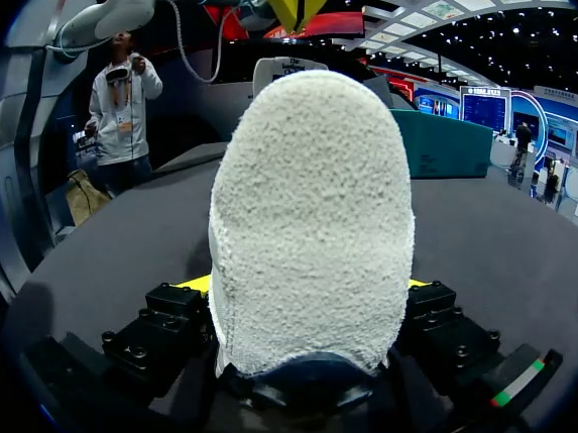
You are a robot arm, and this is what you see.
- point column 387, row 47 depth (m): 4.54
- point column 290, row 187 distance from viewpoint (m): 0.05
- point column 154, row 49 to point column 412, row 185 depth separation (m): 1.38
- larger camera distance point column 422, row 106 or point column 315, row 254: point column 422, row 106
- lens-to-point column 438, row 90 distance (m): 4.56
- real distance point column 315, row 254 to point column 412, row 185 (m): 0.38
